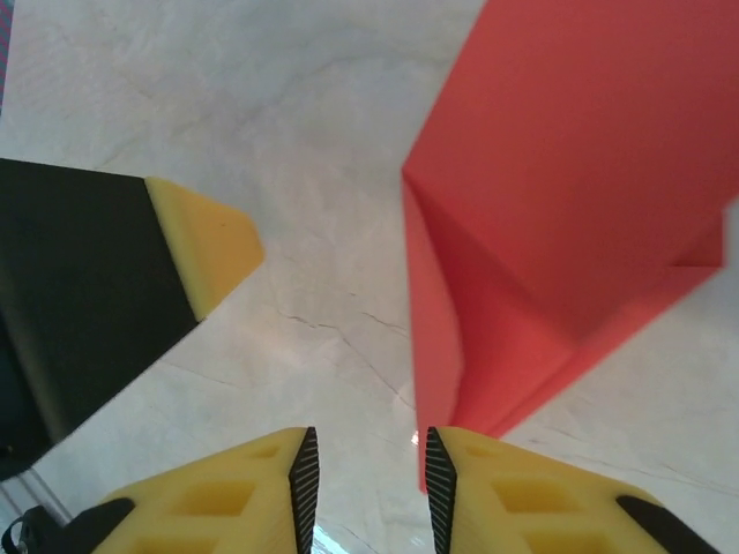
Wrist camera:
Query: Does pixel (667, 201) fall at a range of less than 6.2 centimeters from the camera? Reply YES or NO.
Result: NO.
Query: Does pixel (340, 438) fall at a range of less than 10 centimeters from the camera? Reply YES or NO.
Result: NO.
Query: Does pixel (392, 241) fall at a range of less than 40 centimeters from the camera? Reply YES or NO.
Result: YES.
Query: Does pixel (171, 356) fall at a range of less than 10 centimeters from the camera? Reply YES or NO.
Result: NO.
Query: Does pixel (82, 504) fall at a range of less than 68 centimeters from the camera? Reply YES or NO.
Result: YES.
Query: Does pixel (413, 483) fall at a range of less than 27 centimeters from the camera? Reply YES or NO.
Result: YES.
